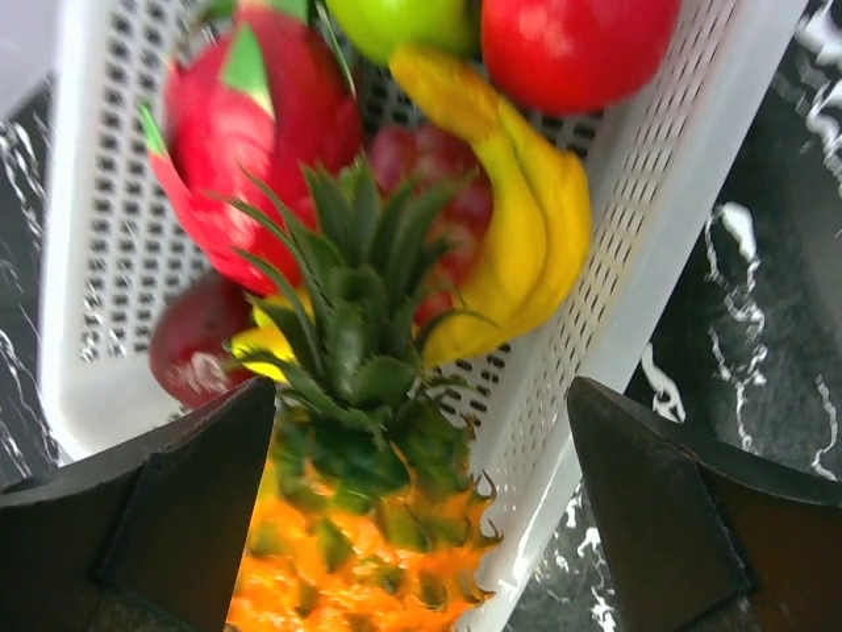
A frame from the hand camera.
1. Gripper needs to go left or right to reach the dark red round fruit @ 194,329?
left
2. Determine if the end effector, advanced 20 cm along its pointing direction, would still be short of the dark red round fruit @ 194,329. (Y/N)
N.
